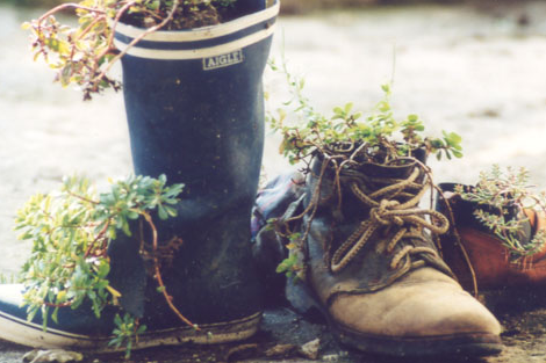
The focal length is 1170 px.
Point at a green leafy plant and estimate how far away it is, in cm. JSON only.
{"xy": [345, 146], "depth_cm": 123.2}
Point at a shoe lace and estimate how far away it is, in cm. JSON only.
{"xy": [394, 217], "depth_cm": 118.4}
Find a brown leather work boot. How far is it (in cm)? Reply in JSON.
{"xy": [383, 266], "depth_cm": 117.9}
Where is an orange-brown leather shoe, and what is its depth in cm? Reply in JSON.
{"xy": [523, 274], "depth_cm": 125.4}
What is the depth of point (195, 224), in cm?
120.8
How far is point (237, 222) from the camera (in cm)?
124.2
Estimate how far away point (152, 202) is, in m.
1.139
